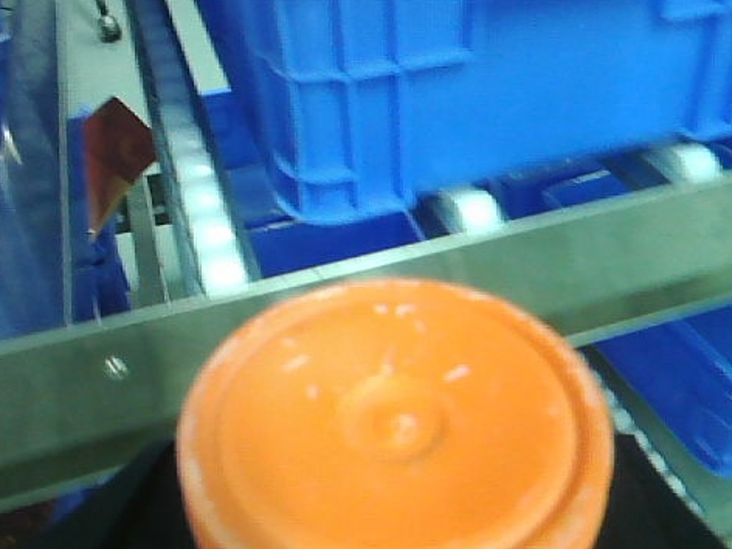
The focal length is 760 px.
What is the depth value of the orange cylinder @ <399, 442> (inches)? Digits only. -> 3.3
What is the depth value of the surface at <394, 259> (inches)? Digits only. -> 14.9
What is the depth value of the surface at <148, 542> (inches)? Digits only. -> 3.6
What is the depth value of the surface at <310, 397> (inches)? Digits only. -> 3.5
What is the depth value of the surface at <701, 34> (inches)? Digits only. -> 17.5
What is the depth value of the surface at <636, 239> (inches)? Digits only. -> 17.3
